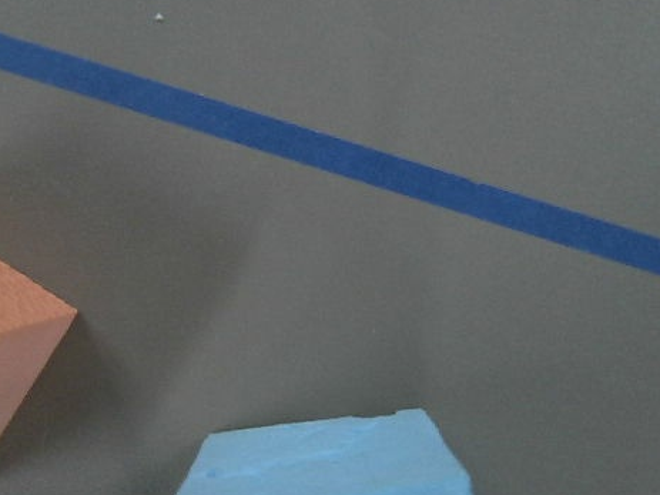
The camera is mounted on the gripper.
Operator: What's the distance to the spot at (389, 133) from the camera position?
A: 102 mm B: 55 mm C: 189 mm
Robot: C
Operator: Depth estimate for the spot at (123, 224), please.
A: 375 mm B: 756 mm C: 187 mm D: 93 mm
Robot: C
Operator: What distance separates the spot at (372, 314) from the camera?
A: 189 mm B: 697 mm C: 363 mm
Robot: A
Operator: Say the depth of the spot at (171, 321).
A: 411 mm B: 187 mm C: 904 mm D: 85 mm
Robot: B
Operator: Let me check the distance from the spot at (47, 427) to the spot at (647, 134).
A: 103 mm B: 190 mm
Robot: B
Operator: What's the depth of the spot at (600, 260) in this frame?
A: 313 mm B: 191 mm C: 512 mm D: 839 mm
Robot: B
